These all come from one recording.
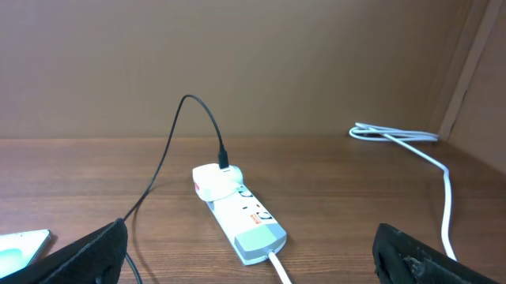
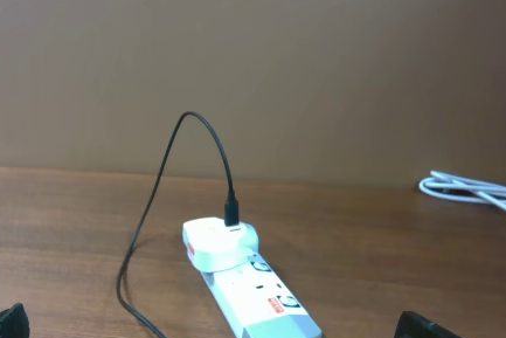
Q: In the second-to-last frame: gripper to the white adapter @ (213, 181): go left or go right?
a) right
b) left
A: b)
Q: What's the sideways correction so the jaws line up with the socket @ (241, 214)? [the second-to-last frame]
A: left by 1.4cm
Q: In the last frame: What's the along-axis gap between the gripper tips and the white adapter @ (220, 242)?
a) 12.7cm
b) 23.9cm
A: b)
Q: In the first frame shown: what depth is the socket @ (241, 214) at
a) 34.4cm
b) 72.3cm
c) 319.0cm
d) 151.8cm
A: a)
